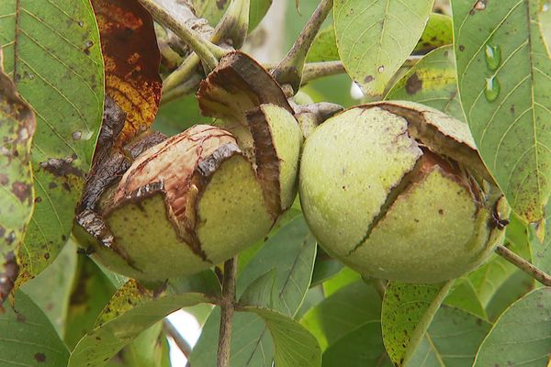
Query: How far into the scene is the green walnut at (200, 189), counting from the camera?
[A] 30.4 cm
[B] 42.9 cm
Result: [A] 30.4 cm
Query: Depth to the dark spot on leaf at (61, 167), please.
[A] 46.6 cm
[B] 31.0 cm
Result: [B] 31.0 cm
